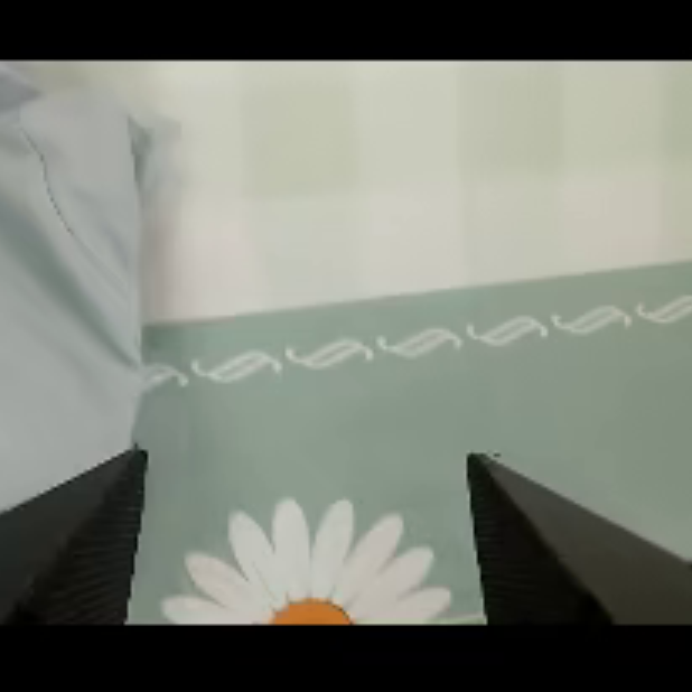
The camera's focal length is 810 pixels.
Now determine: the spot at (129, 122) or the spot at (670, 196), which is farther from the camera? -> Of the pair the spot at (129, 122) and the spot at (670, 196), the one farther out is the spot at (670, 196).
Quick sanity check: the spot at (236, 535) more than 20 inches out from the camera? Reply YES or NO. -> NO.
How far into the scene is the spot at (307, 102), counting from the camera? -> The image puts the spot at (307, 102) at a depth of 11.4 inches.
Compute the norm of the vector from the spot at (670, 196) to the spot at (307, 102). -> As the crow flies, the spot at (670, 196) to the spot at (307, 102) is 5.9 inches.
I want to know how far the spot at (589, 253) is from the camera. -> From where the picture was taken, the spot at (589, 253) is about 12.8 inches away.
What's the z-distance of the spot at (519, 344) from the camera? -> Measured from the camera, the spot at (519, 344) is 12.8 inches away.
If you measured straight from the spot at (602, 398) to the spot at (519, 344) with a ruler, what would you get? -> The Euclidean distance from the spot at (602, 398) to the spot at (519, 344) measures 1.7 inches.
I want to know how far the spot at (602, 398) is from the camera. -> Seen from the camera, the spot at (602, 398) lies at a depth of 13.2 inches.
